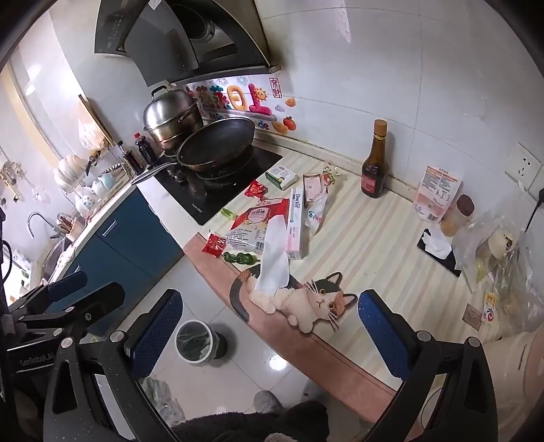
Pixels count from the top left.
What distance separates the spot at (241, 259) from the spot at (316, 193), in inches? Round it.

11 in

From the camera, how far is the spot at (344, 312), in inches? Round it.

17 in

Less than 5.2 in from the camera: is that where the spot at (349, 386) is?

No

